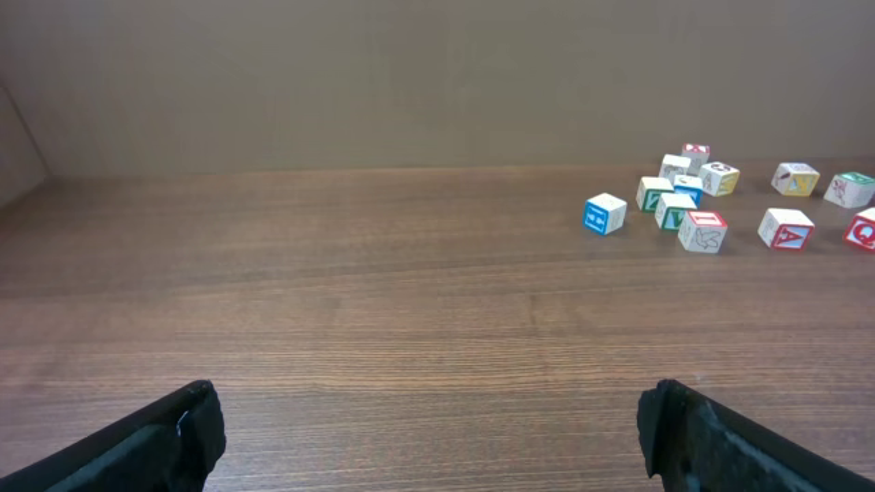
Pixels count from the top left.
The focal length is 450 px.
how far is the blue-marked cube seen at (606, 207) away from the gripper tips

I'd put it at 40.8 centimetres.

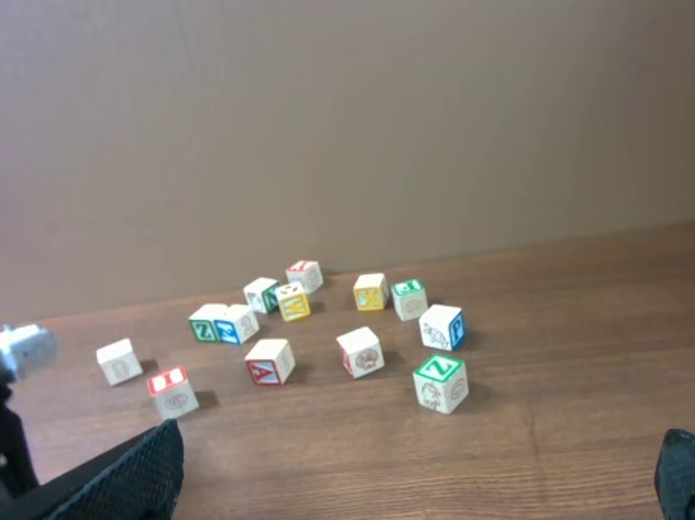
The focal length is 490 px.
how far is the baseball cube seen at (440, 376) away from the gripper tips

I'd put it at 27.9 centimetres.

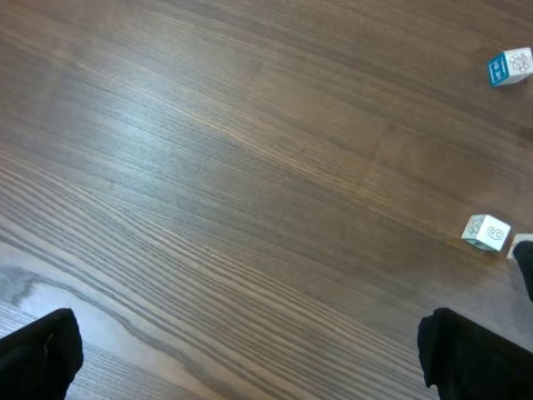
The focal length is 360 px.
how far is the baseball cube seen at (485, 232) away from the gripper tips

I'd put it at 37.9 centimetres.

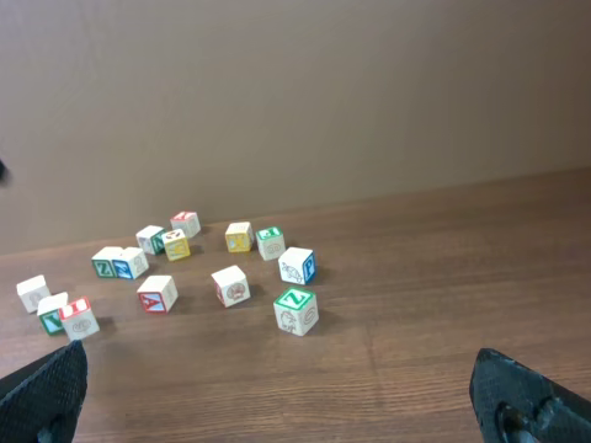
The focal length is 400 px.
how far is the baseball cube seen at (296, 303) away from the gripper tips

I'd put it at 28.2 centimetres.

